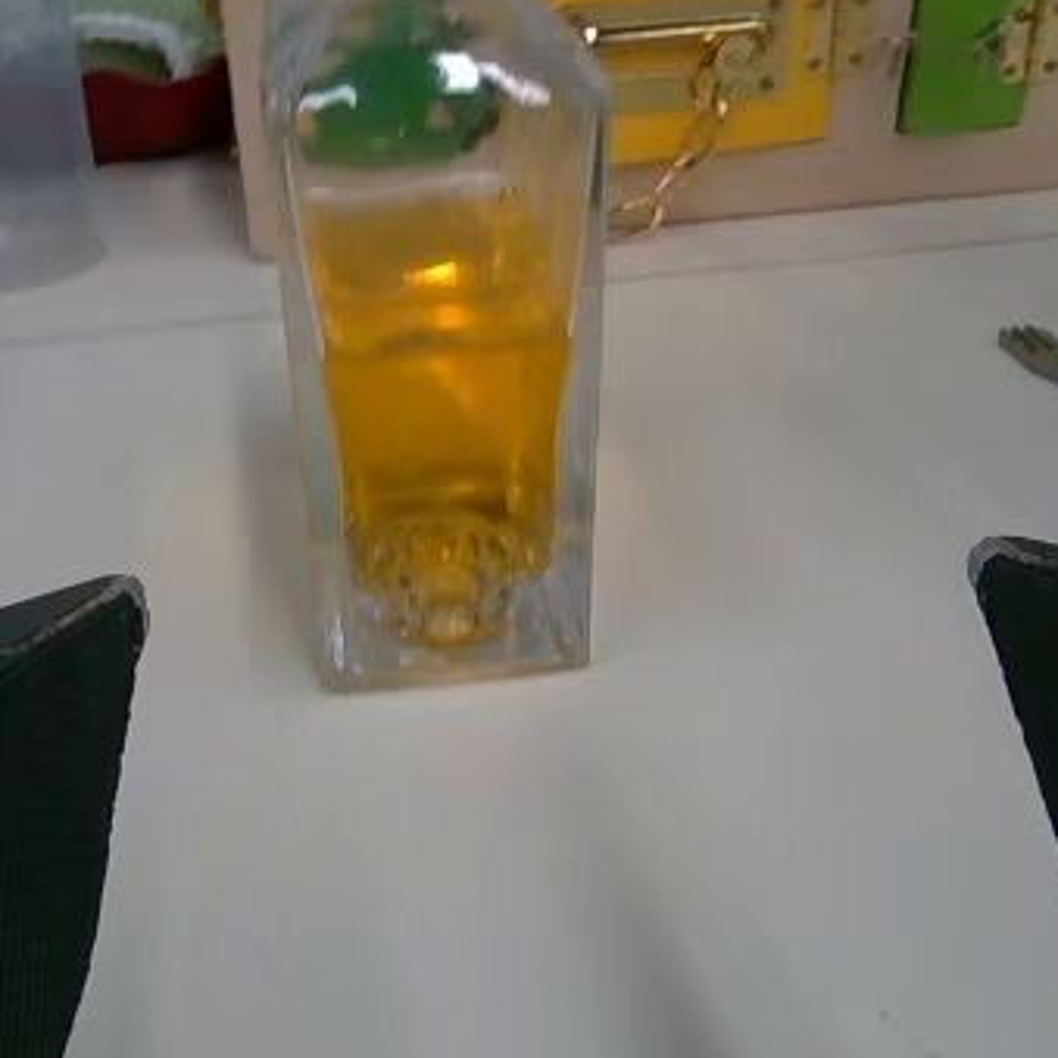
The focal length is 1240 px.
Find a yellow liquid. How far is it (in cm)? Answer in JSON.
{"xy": [488, 369], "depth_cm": 20.2}
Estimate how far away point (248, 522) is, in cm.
29.0
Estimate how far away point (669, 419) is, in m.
0.327
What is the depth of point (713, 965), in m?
0.181
